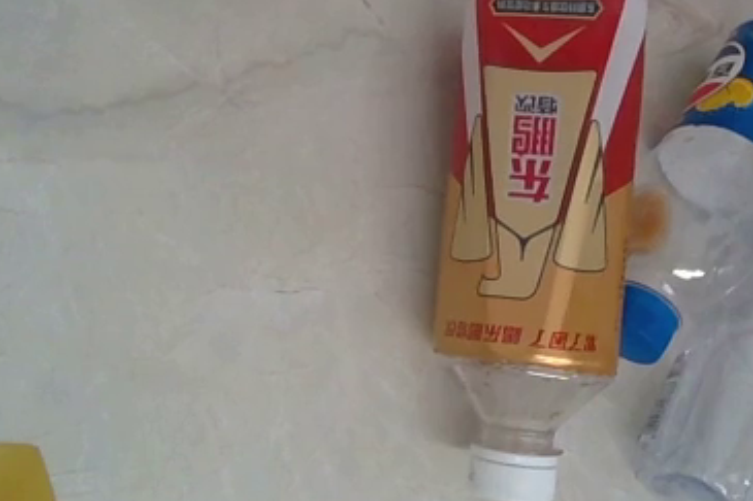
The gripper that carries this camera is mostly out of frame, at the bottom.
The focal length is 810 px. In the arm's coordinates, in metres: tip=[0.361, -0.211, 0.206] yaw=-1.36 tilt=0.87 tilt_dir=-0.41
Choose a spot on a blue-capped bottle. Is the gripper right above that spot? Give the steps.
Blue-capped bottle: at (712, 182)
Where the gripper would land: (103, 411)
Gap right in the image ≈ 0.217 m
Gap up in the image ≈ 0.084 m
Image right, in the arm's axes = (cos(yaw), sin(yaw)) = (cos(-1.36), sin(-1.36)) = (0.209, -0.978)
Image up, in the arm's axes = (-sin(yaw), cos(yaw)) = (0.978, 0.209)
Move = gap right × image right + gap up × image up = 0.217 × (0.209, -0.978) + 0.084 × (0.978, 0.209) = (0.128, -0.195) m
Goal = tip + move = (0.361, -0.211) + (0.128, -0.195) = (0.489, -0.406) m
Length of the move = √(0.128² + (-0.195)²) = 0.233 m
Lined up (within 0.02 m)? 0.233 ≥ 0.02, so no
